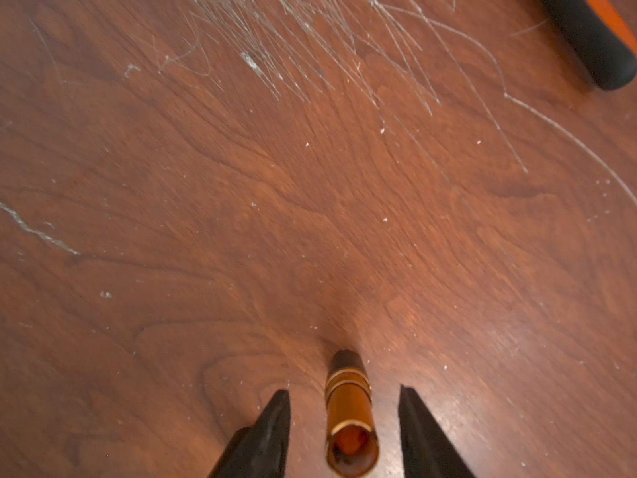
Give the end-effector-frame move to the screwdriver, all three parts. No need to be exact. Right: 0.13 m; up: 0.12 m; forward: 0.11 m
